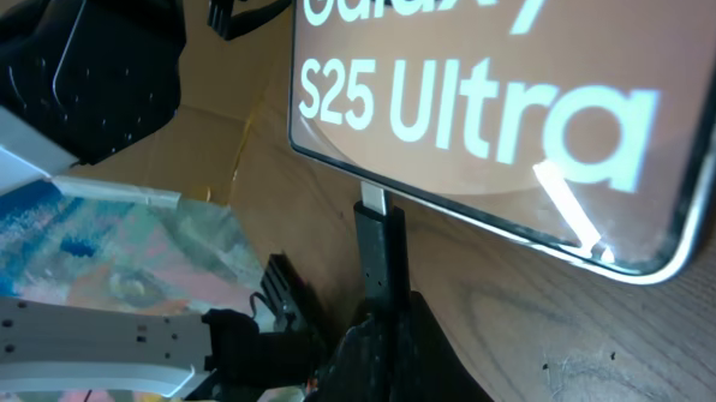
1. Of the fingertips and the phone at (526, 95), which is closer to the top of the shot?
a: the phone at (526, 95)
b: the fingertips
a: the phone at (526, 95)
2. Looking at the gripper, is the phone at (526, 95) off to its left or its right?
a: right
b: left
a: right
